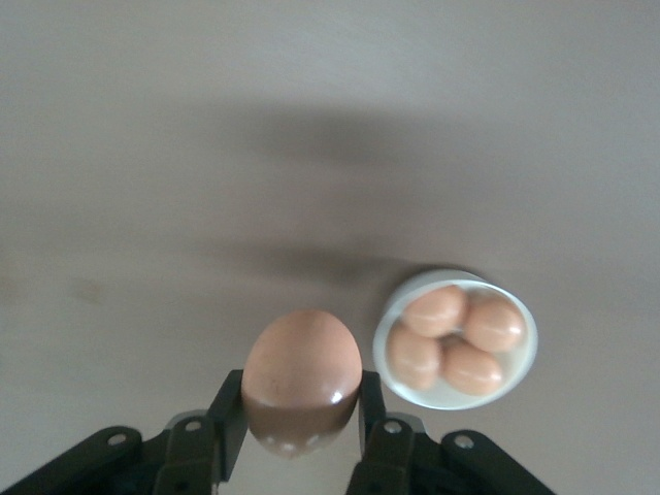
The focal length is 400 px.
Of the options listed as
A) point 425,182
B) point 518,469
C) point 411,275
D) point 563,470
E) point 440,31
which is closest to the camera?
point 518,469

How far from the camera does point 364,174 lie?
0.30 m

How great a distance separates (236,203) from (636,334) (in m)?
0.36

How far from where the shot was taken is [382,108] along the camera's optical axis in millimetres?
284

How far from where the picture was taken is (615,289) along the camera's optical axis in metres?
0.33

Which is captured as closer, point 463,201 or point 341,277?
point 463,201

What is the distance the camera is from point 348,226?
317 millimetres

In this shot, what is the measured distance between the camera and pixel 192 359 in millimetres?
370

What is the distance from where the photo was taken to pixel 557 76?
272 millimetres

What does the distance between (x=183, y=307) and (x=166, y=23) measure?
22.2 cm

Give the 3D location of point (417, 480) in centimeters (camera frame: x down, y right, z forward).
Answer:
(6.1, 2.2, 10.5)

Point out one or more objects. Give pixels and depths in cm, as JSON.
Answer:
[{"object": "egg", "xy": [302, 376], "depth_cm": 13.5}, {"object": "bowl", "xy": [521, 367], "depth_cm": 30.9}]

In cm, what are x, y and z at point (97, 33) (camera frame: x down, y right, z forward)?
(-14.9, -16.3, 27.3)

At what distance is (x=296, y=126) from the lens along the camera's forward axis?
0.955 feet

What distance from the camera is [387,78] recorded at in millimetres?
277

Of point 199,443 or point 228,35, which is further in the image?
point 228,35

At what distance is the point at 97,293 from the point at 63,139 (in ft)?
0.43

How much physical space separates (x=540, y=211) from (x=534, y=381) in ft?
0.54
